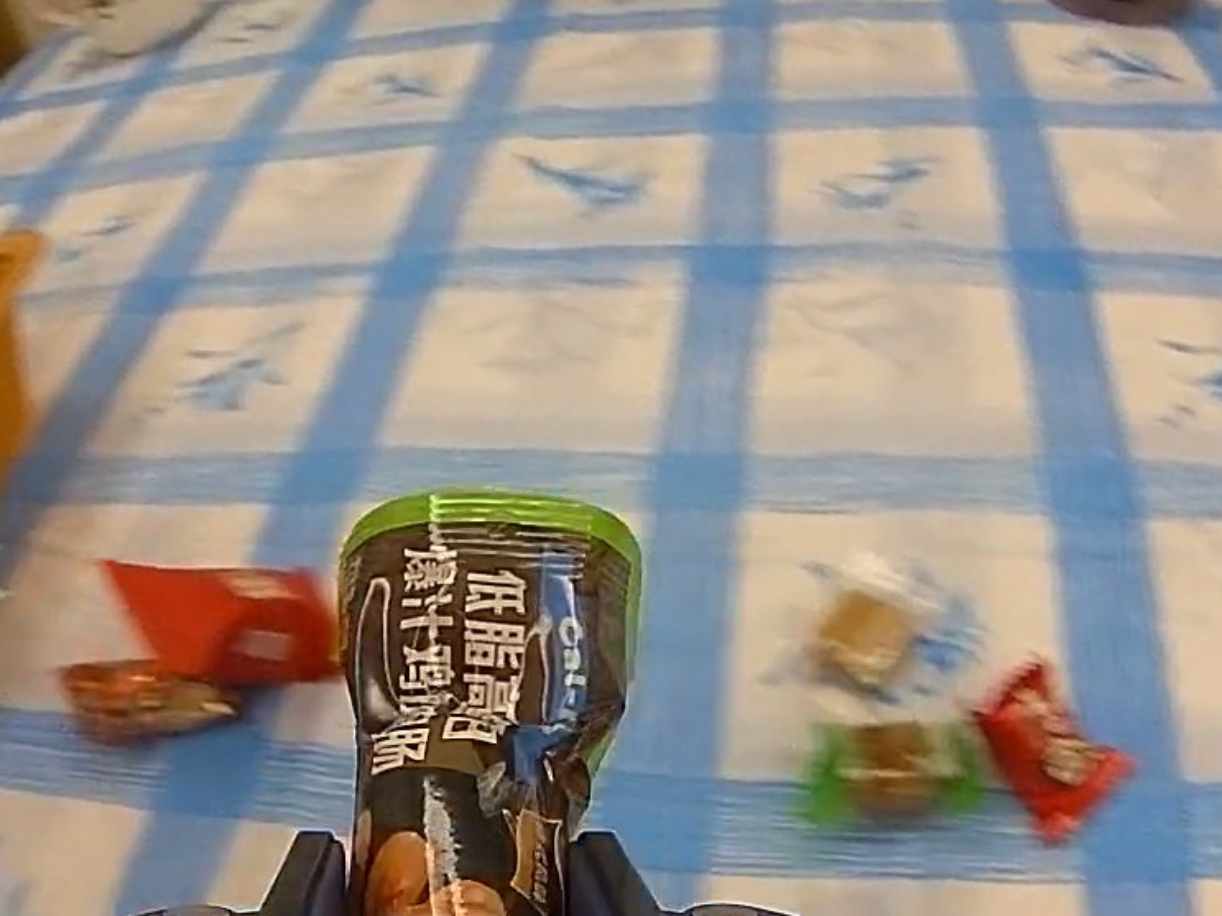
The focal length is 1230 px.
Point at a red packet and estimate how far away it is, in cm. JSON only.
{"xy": [214, 620], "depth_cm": 31.0}
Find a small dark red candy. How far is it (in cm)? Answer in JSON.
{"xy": [1036, 747], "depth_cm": 25.6}
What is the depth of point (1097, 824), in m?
0.26
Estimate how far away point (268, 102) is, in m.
0.60
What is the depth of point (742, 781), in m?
0.29
